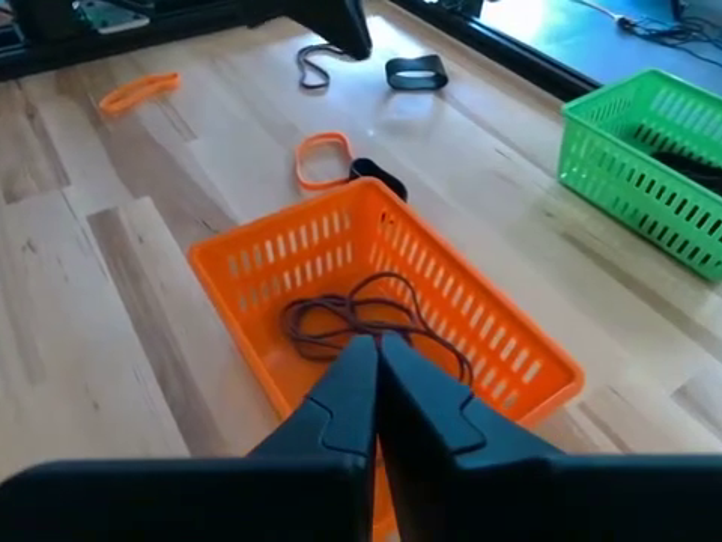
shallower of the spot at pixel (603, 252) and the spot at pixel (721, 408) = spot at pixel (721, 408)
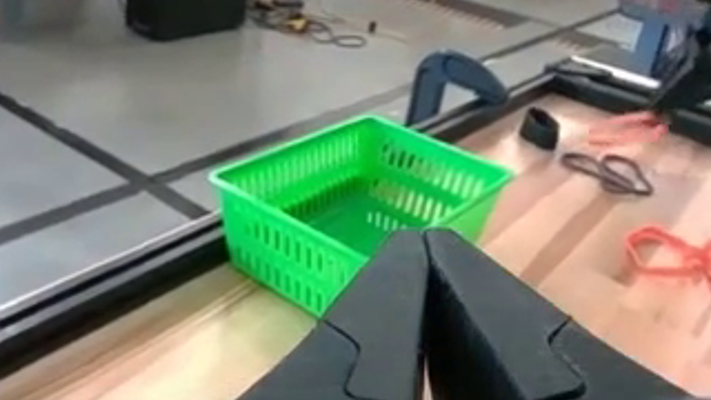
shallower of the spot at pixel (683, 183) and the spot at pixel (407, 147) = spot at pixel (407, 147)
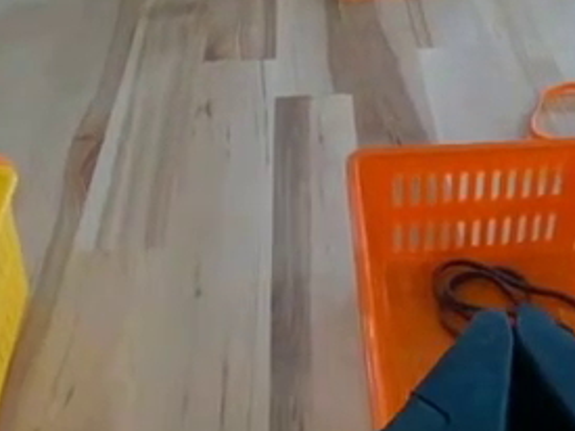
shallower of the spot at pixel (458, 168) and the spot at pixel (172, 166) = spot at pixel (458, 168)
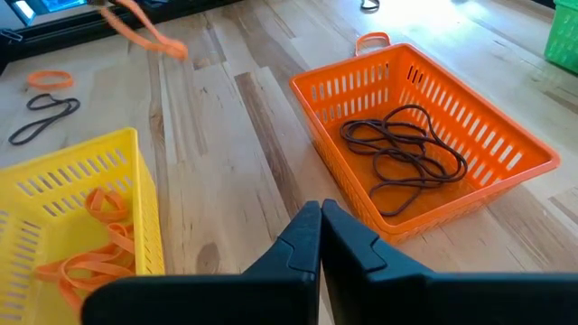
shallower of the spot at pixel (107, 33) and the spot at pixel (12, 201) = spot at pixel (12, 201)
